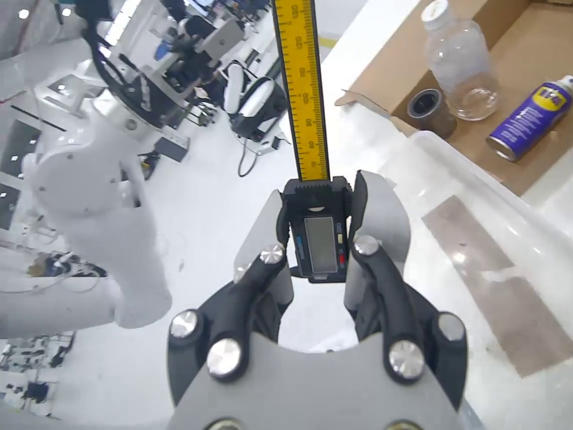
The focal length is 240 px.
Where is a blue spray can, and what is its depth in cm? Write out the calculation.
Pixel: (531, 117)
Opposite edges: (522, 102), (550, 130)
Size in the image = sqrt((550 - 522)^2 + (130 - 102)^2) = 40 px
Actual size ≈ 4.6 cm
Depth = focal length * actual size / size in the image = 240 * 4.6 / 40 = 27.6 cm
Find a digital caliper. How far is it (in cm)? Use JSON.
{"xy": [294, 67], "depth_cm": 9.9}
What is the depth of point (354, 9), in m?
2.59
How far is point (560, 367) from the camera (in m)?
0.21
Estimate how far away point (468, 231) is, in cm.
31.5
